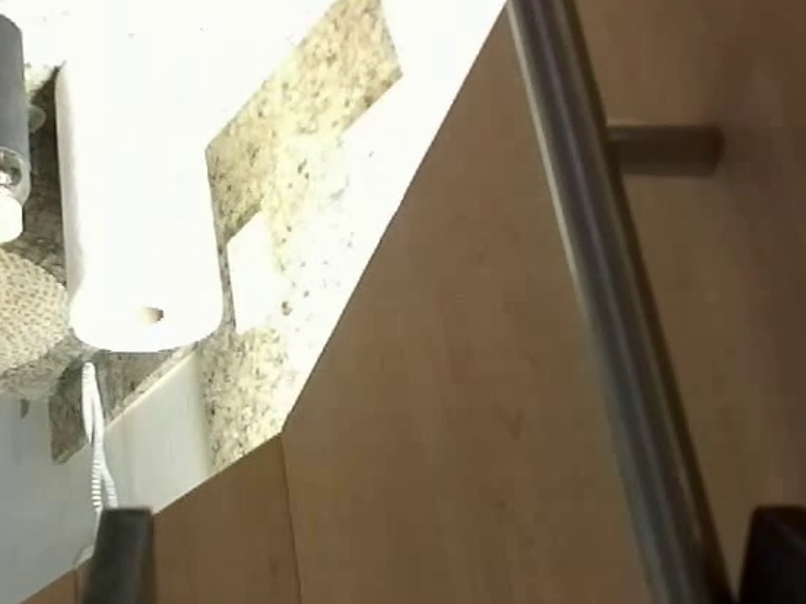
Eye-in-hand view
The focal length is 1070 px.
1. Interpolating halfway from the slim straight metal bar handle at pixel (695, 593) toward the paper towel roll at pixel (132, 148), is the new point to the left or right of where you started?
left
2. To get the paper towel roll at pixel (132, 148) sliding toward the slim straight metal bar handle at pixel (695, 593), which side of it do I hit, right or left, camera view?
left
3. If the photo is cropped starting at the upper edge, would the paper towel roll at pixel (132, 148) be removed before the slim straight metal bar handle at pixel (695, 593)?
yes
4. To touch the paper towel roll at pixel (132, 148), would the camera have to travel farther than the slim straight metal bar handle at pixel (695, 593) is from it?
yes
